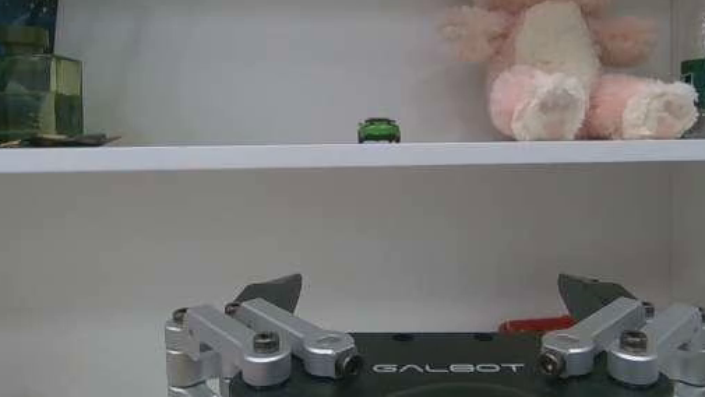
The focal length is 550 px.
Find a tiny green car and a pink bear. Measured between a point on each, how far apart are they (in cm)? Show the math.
Tiny green car: at (379, 130), depth ≈ 51.1 cm
Pink bear: at (559, 31), depth ≈ 58.1 cm
Gap in the image plane ≈ 21.7 cm
Depth gap = 58.1 - 51.1 = 7.0 cm
Total distance = √(gap in the image plane² + depth gap²) = √(21.7² + 7.0²) = 22.8 cm
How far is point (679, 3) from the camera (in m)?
0.70
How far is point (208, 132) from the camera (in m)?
0.66
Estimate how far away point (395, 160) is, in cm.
44.6
